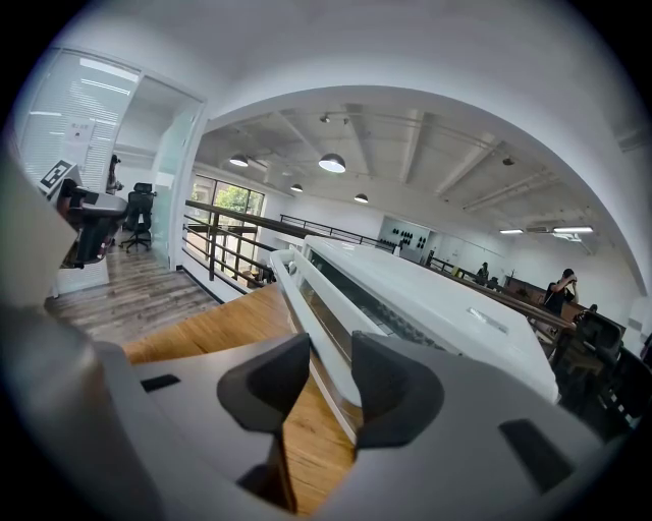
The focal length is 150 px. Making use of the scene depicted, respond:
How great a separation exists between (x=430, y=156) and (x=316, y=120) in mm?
3019

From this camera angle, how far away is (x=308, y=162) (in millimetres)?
5164

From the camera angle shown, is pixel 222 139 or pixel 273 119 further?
pixel 222 139

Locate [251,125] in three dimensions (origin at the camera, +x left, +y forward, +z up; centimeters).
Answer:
(214.7, 316.8, 363.5)

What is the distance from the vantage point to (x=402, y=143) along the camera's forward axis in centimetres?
319.7

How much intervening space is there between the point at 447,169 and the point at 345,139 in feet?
9.70

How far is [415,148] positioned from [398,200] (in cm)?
251.0

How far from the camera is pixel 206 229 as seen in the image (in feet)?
14.62

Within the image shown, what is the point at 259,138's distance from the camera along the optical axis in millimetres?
3837

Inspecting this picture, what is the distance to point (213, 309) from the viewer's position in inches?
14.49

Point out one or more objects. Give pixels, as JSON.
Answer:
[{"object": "white door handle", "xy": [299, 296]}]

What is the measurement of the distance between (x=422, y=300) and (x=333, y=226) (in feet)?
21.08

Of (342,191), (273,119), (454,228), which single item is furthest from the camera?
(342,191)

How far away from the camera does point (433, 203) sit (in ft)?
16.24

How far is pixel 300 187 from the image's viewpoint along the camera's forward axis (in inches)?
235.88

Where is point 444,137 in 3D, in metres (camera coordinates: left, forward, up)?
(-2.430, 2.325, 2.573)

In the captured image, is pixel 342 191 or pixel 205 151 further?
pixel 342 191

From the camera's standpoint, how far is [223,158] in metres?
3.91
